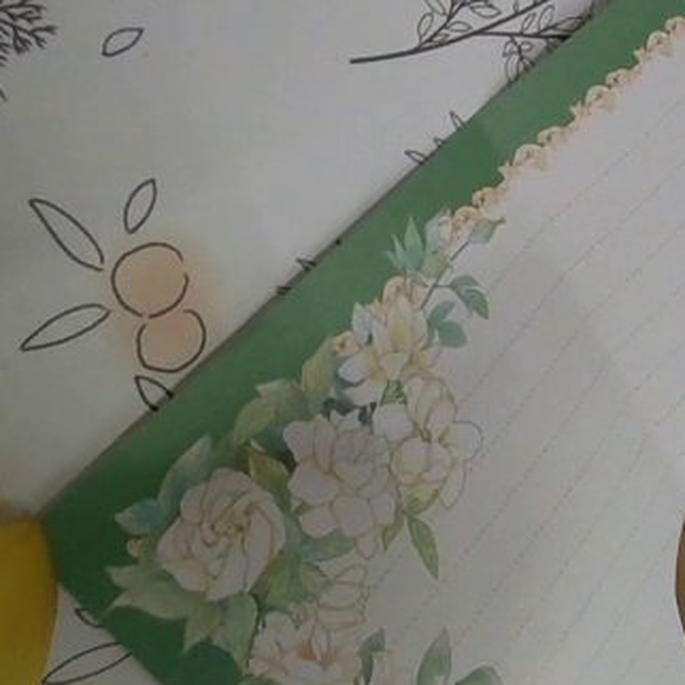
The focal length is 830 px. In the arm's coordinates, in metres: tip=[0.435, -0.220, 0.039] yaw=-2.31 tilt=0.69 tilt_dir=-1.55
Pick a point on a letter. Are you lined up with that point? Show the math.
Letter: pixel (677, 381)
Going straight down, the gripper lands at: (281, 509)
Error right in the picture: about 0.080 m
Error up in the picture: about 0.010 m
Picture right, in the arm's axes = (cos(yaw), sin(yaw)) = (cos(-2.31), sin(-2.31)) = (-0.674, -0.739)
Picture up, in the arm's axes = (-sin(yaw), cos(yaw)) = (0.739, -0.674)
Move = error right * picture right + error up * picture up = 0.080 * (-0.674, -0.739) + 0.010 * (0.739, -0.674) = (-0.047, -0.066) m
Target = tip + move = (0.435, -0.220) + (-0.047, -0.066) = (0.388, -0.286) m
Length of the move = sqrt((-0.047)^2 + (-0.066)^2) = 0.081 m
Lined up (within 0.02 m)? 0.081 >= 0.02, so no
